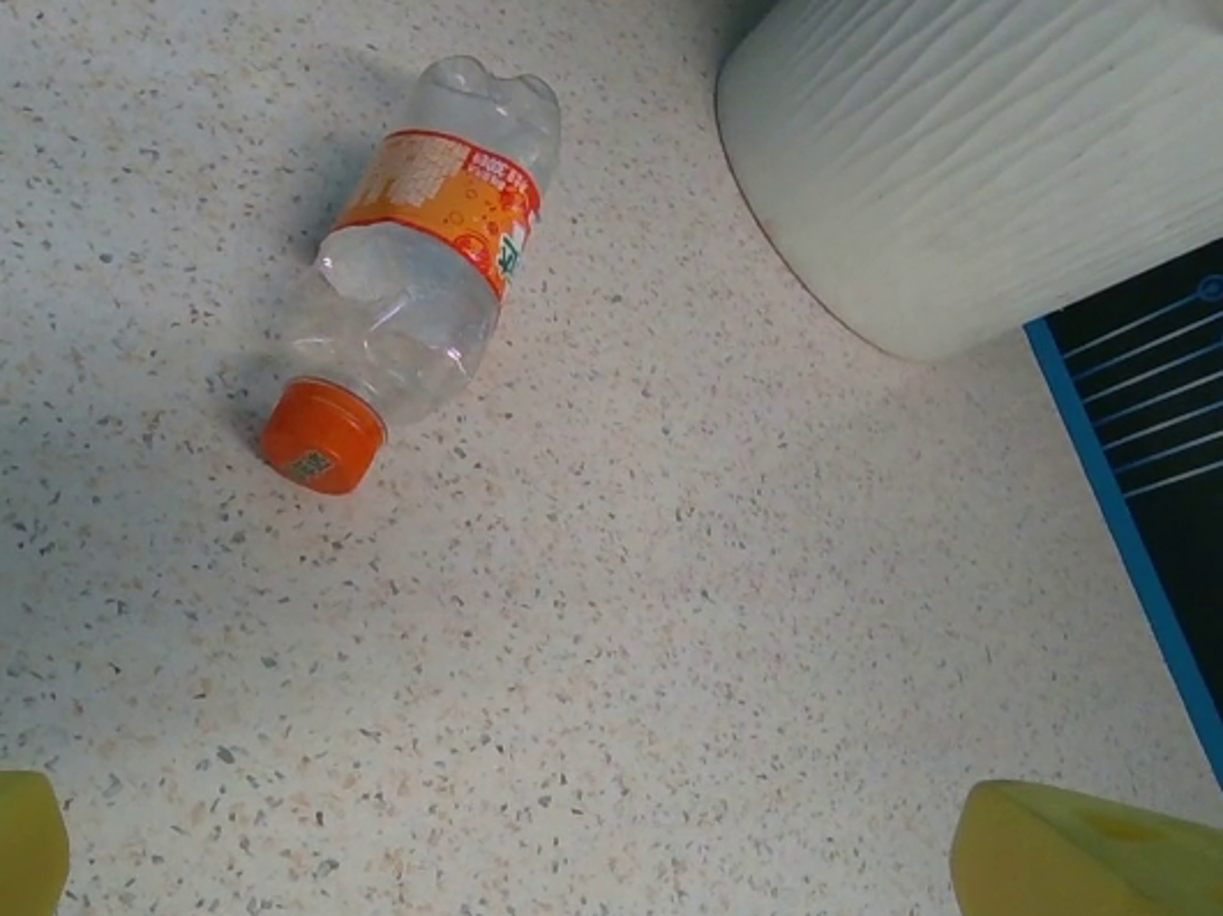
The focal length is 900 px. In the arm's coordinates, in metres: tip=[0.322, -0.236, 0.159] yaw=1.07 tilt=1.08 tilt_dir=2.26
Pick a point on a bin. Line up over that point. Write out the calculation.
Bin: pixel (956, 128)
Where the gripper would land: (140, 897)
Offset right in the picture ~ 0.254 m
Offset up in the picture ~ 0.307 m
Picture right, in the arm's axes = (cos(yaw), sin(yaw)) = (cos(1.07), sin(1.07)) = (0.480, 0.877)
Picture up, in the arm's axes = (-sin(yaw), cos(yaw)) = (-0.877, 0.480)
Move = offset right * picture right + offset up * picture up = 0.254 * (0.480, 0.877) + 0.307 * (-0.877, 0.480) = (-0.147, 0.370) m
Target = tip + move = (0.322, -0.236) + (-0.147, 0.370) = (0.175, 0.134) m
Length of the move = sqrt((-0.147)**2 + 0.370**2) = 0.398 m
Already lined up (within 0.02 m)? 0.398 >= 0.02, so no
